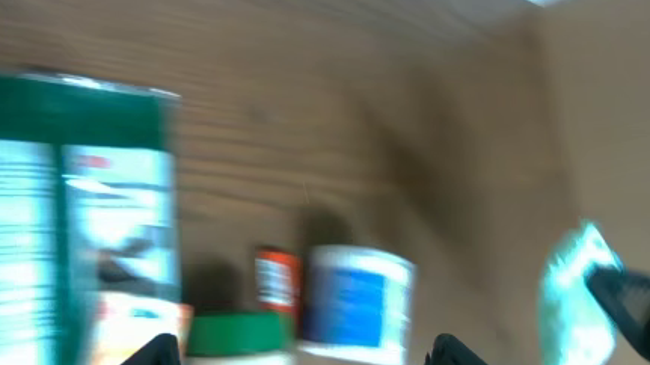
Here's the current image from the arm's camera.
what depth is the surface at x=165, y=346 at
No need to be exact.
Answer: 84 mm
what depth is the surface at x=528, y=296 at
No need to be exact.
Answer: 733 mm
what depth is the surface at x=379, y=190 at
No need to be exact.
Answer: 525 mm
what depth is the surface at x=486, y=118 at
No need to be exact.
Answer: 742 mm
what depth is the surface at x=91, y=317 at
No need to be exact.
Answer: 280 mm
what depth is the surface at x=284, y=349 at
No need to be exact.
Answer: 321 mm
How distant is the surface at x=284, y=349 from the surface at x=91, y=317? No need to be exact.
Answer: 121 mm
